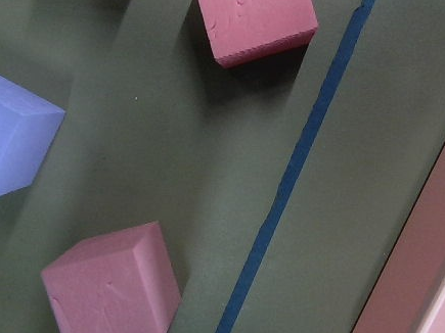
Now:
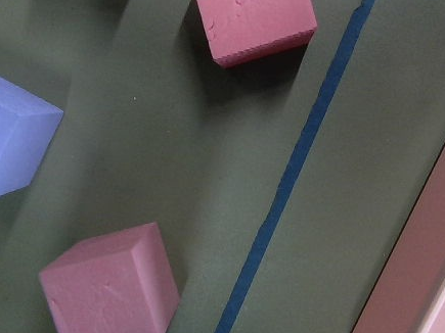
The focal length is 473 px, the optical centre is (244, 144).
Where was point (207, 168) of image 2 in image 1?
[208, 167]
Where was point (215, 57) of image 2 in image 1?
[216, 57]
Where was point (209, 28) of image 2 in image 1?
[210, 28]
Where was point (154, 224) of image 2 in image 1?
[156, 223]
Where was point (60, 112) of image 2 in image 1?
[62, 112]
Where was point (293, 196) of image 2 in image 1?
[293, 195]
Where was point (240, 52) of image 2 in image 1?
[242, 52]
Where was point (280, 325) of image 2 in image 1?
[281, 324]
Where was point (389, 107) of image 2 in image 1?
[389, 107]
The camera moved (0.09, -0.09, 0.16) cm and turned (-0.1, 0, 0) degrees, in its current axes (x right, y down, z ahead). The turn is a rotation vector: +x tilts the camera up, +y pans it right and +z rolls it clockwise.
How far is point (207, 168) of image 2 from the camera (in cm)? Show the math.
Match in image 1: (208, 167)
Lens distortion: small
Corrected for the turn = (208, 167) rotated by (0.1, 0, 0) degrees = (208, 166)
Shift in y = 166 - 168 = -2 px, too small to triangulate
Depth by eye ≈ 32.4 cm
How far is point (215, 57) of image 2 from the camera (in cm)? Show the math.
Match in image 1: (216, 57)
Lens distortion: small
Corrected for the turn = (216, 57) rotated by (0.1, 0, 0) degrees = (216, 56)
Shift in x = 216 - 215 = 1 px, too small to triangulate
Depth by eye ≈ 26.1 cm
